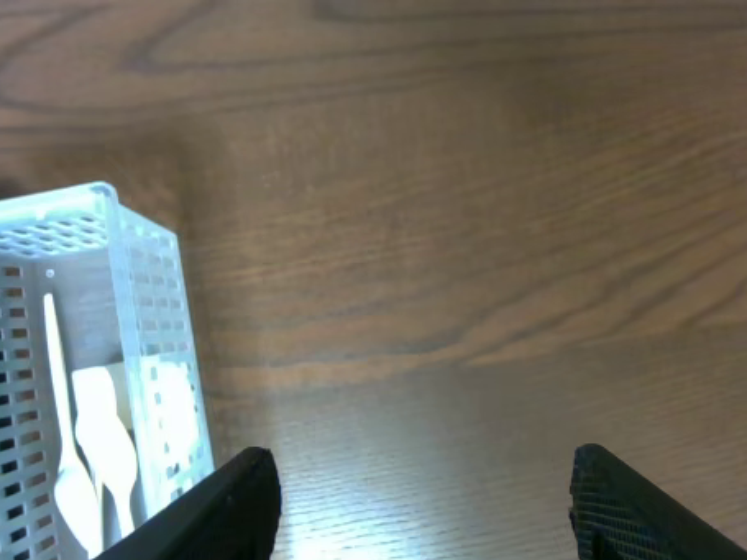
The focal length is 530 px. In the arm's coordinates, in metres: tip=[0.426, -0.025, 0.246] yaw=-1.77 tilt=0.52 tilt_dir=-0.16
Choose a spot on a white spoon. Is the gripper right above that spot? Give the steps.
White spoon: at (76, 495)
Where the gripper would land: (426, 380)
Offset right in the picture: about -0.226 m
Offset up in the picture: about -0.075 m
Picture right, in the arm's axes = (cos(yaw), sin(yaw)) = (cos(-1.77), sin(-1.77)) = (-0.198, -0.980)
Picture up, in the arm's axes = (-sin(yaw), cos(yaw)) = (0.980, -0.198)
Move = offset right * picture right + offset up * picture up = -0.226 * (-0.198, -0.980) + (-0.075) * (0.980, -0.198) = (-0.029, 0.236) m
Goal = tip + move = (0.426, -0.025) + (-0.029, 0.236) = (0.397, 0.211) m
Distance to move = sqrt((-0.029)^2 + 0.236^2) = 0.238 m
Lined up (within 0.02 m)? 0.238 >= 0.02, so no
